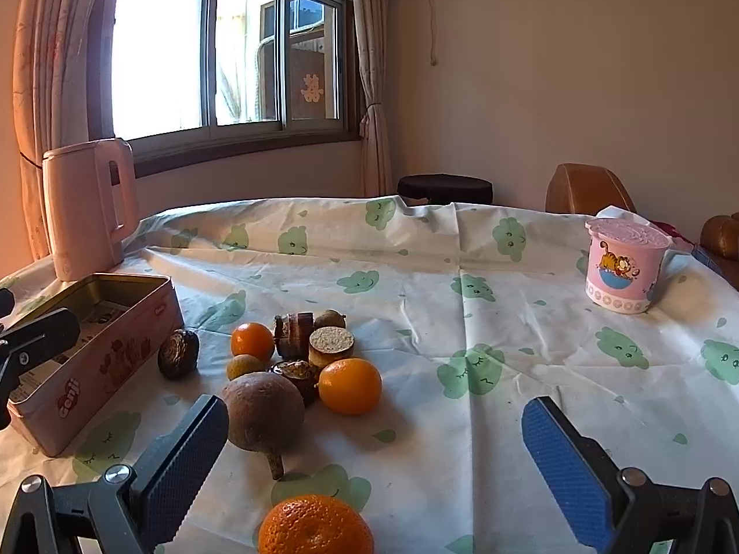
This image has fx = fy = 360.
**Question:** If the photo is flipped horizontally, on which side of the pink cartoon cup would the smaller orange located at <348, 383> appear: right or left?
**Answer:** Right

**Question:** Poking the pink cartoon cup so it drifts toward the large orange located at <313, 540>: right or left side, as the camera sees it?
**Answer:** Right

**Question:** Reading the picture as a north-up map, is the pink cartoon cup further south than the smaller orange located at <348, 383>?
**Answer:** No

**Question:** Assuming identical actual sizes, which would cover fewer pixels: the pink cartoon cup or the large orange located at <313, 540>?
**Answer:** The pink cartoon cup

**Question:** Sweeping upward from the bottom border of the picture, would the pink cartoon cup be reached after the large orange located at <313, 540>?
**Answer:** Yes

